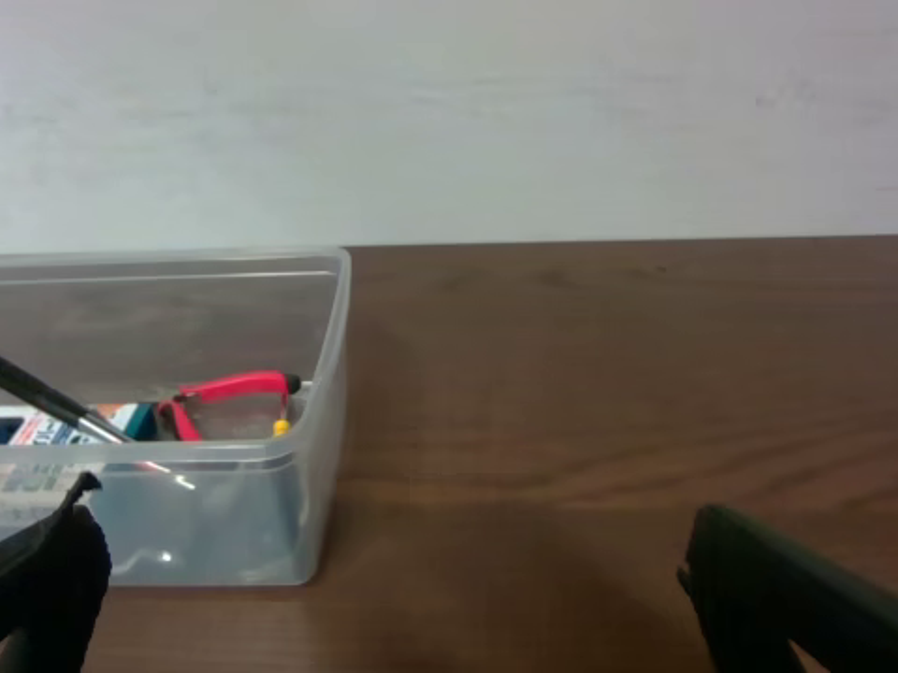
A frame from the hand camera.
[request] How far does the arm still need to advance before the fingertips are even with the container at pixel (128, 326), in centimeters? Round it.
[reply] Approximately 30 cm.
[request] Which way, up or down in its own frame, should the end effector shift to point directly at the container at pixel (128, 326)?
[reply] Down.
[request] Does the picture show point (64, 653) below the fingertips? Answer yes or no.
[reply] Yes.
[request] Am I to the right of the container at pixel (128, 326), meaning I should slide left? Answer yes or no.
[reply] Yes.
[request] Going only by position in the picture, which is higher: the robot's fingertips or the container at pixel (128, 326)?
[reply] The container at pixel (128, 326).
